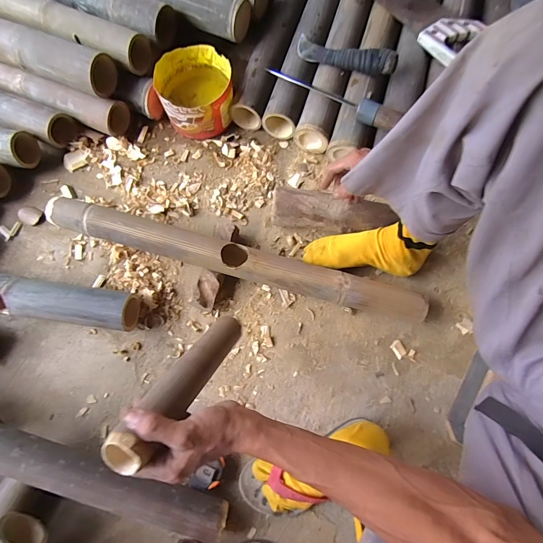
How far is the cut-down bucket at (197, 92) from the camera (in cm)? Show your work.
Edge pixels: (193, 45), (193, 139)
Actual size ≈ 20.0 cm
Apparent size = 139 − 45 = 94 px
Focal length ≈ 330 px
Depth = focal length × actual size ÷ apparent size = 330 × 20.0 ÷ 94 = 70.2 cm
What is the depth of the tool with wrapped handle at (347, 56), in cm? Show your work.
Edge pixels: (297, 48), (396, 65)
Actual size ≈ 20.4 cm
Apparent size = √((396 − 297)² + (65 − 48)²) = 100 px
Depth = focal length × actual size ÷ apparent size = 330 × 20.4 ÷ 100 = 67.3 cm
